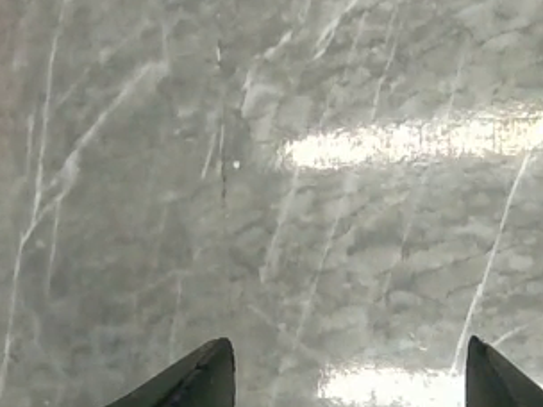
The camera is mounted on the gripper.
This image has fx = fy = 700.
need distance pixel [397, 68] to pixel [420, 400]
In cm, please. 14.7 centimetres
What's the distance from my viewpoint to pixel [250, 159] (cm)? 35.6 centimetres
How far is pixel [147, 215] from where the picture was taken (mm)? 398 millimetres
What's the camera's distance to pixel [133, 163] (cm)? 40.4 centimetres
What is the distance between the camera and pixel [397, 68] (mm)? 309 millimetres
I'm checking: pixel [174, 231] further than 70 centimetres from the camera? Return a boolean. False
